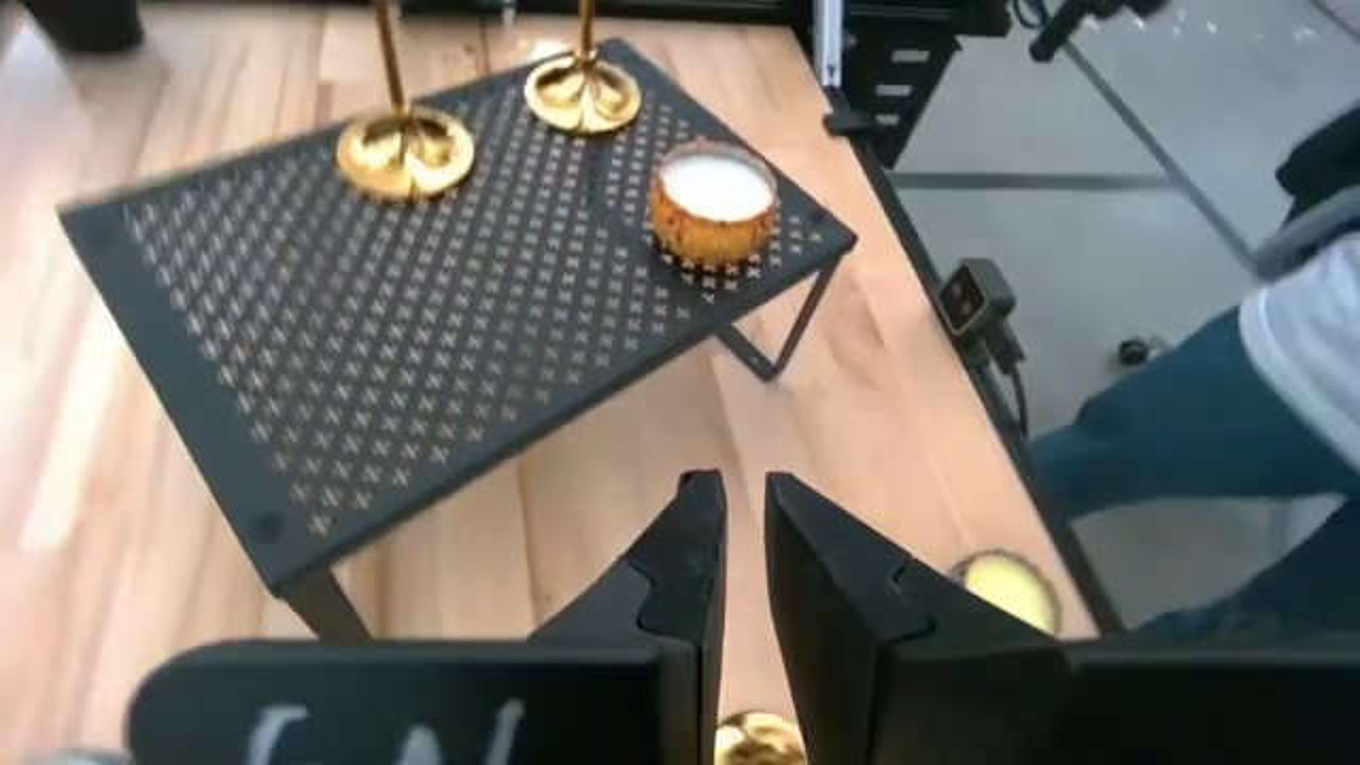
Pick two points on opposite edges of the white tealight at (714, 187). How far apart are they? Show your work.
Actual span ≈ 5.2 cm
Opposite edges: (666, 187), (770, 187)
Span in pixels = 770 − 666 = 104 px
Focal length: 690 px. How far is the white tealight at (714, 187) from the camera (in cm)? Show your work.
Depth = focal length × actual span ÷ span in pixels = 690 × 5.2 ÷ 104 = 34.5 cm
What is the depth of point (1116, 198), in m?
2.332
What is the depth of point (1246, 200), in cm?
245.6
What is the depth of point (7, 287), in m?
0.431
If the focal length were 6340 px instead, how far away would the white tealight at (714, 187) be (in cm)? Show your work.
Depth = focal length × actual span ÷ span in pixels = 6340 × 5.2 ÷ 104 = 317.0 cm
